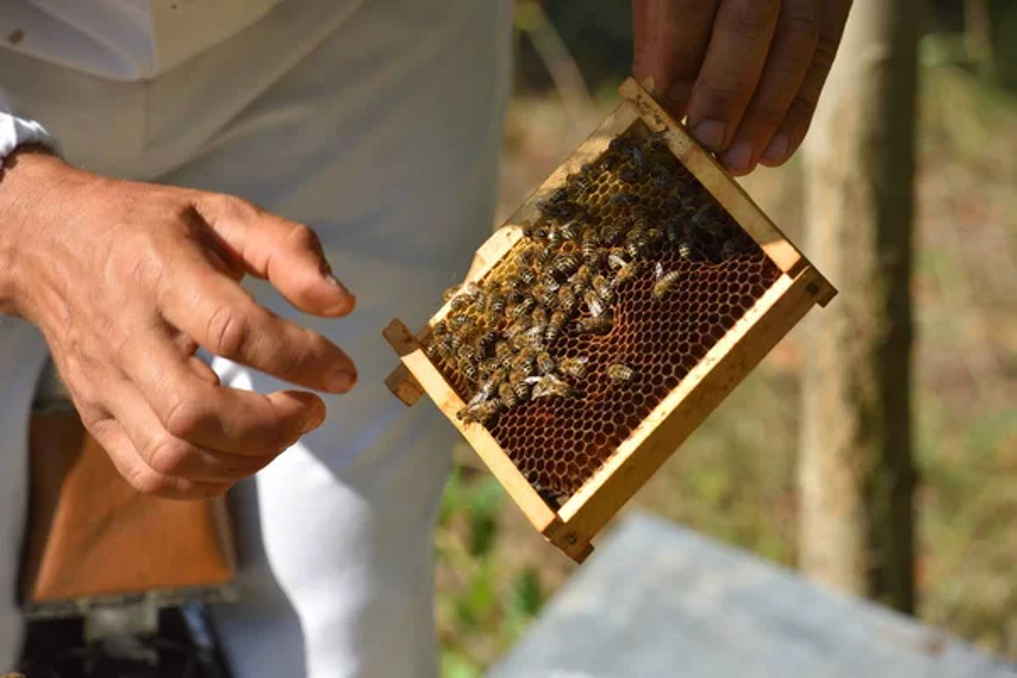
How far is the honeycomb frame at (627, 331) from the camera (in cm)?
95.7
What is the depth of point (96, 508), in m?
1.06
